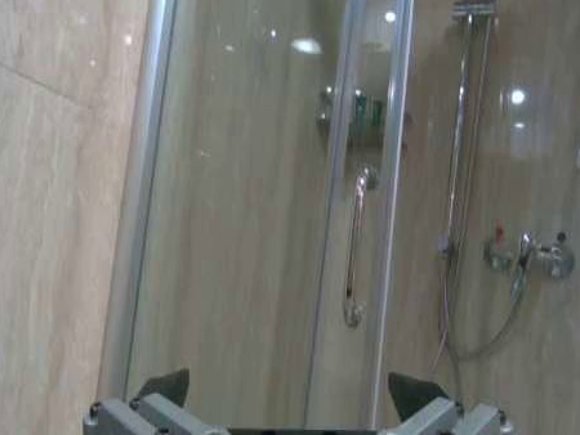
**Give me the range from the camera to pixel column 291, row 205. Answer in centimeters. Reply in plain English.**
The z-distance from the camera to pixel column 291, row 205 is 55.9 centimeters.

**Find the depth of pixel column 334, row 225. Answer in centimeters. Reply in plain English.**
Pixel column 334, row 225 has a depth from the camera of 51.8 centimeters.

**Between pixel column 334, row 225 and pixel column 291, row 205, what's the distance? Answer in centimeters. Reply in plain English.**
distance from pixel column 334, row 225 to pixel column 291, row 205 is roughly 6.9 centimeters

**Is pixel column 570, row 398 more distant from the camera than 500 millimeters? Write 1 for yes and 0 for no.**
1

